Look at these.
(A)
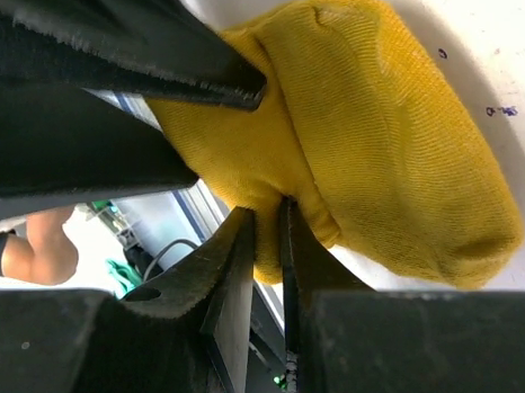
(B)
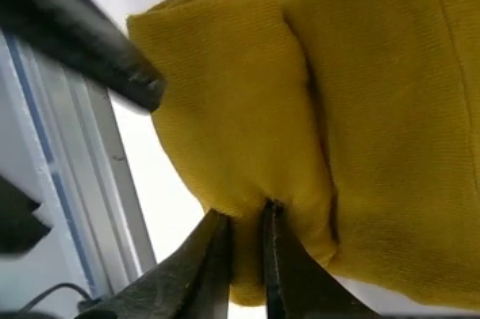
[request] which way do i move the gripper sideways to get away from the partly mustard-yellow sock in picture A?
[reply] Left.
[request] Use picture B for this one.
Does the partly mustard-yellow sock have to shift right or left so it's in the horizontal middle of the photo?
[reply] Left.
